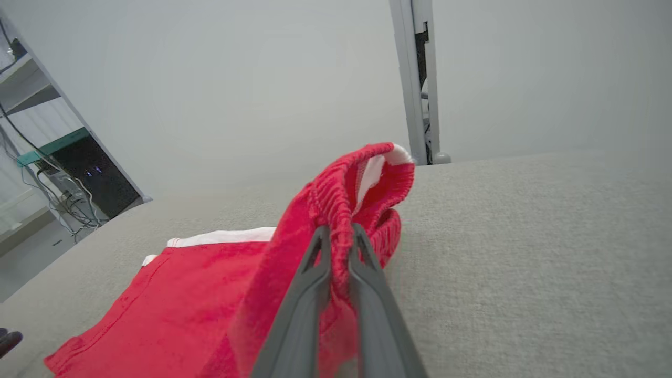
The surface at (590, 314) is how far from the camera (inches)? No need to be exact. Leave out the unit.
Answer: 5
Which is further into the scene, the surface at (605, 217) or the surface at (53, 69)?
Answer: surface at (53, 69)
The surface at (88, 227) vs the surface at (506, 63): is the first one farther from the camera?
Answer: Yes.
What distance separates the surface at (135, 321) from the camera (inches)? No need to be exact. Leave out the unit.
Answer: 9
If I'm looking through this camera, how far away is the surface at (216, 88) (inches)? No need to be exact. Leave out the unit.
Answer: 25
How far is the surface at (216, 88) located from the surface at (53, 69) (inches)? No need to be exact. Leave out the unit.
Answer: 22
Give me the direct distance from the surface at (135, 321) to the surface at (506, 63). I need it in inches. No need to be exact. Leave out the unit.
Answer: 26
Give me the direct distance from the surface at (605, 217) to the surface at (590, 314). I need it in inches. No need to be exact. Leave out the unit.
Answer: 4
